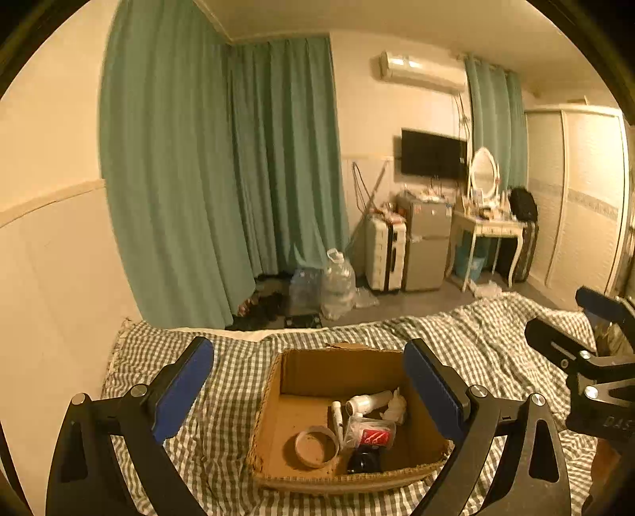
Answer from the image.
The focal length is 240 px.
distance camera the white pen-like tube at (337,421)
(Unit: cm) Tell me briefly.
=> That's 40.1 cm.
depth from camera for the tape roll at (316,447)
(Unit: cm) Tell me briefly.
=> Maybe 36.6 cm.
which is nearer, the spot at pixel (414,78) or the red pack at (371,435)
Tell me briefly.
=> That would be the red pack at (371,435).
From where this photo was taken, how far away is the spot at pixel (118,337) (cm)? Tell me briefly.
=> I'd estimate 55.6 cm.
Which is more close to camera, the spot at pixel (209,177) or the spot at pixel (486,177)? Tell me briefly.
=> Pretty sure it's the spot at pixel (209,177).
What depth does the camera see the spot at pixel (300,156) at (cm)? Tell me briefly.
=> Around 189.4 cm.
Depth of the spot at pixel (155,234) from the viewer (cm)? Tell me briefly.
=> 95.1 cm or so.
